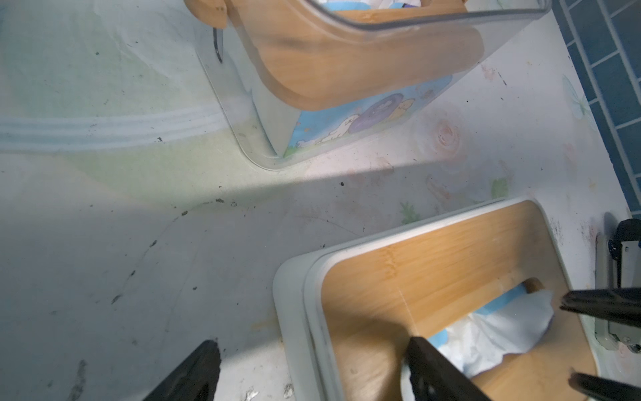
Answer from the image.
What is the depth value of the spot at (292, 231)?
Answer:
around 16.0 centimeters
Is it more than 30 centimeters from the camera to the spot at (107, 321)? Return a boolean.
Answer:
false
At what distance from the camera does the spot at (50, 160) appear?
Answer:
around 11.9 centimeters
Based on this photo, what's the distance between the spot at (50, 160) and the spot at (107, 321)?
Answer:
around 8.6 centimeters
